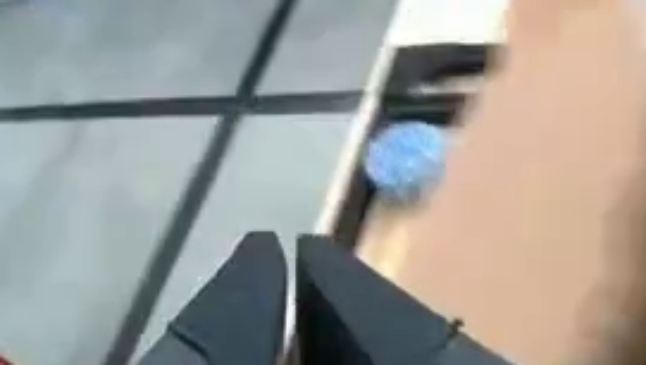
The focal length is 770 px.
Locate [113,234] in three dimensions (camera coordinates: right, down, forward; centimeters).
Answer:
(-56.0, 13.9, 200.5)

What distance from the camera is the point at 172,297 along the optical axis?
1788 millimetres

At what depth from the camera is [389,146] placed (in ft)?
2.108

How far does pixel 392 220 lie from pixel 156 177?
60.51 inches

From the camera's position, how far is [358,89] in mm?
1974

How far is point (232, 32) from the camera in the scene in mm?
2362

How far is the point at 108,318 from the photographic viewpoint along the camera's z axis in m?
1.829

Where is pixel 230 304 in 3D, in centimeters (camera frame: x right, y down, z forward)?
(-1.0, 1.3, 8.1)

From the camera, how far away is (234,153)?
2.018 m

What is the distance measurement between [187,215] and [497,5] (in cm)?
133.9

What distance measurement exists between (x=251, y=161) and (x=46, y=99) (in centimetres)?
103.5

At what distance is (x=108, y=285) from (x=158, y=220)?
0.206m

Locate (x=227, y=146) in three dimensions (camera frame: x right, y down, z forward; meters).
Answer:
(-0.260, -0.096, 2.044)

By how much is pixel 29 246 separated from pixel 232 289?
2.202 m

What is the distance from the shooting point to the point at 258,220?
6.035 feet

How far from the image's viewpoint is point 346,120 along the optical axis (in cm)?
191.9

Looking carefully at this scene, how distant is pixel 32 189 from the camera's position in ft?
7.513
